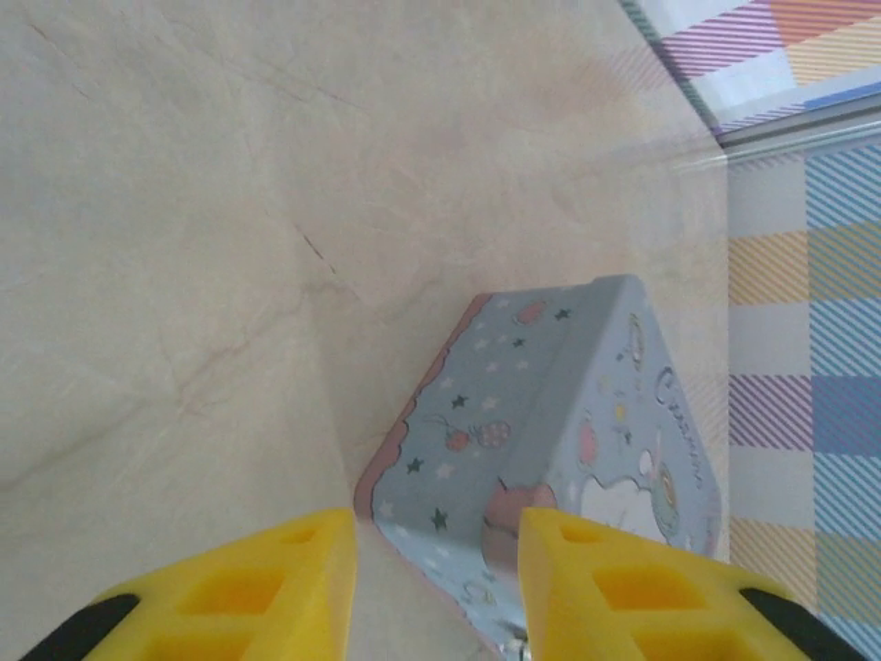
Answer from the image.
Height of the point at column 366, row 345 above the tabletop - 0.0 cm
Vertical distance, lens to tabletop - 15.5 cm
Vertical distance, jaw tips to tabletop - 9.3 cm
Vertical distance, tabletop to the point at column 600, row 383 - 7.5 cm
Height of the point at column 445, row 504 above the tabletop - 4.3 cm
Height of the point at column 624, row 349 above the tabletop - 7.5 cm
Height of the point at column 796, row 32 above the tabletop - 9.1 cm
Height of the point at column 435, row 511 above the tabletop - 3.9 cm
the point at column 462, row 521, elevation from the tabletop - 5.1 cm
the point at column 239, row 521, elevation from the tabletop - 0.0 cm
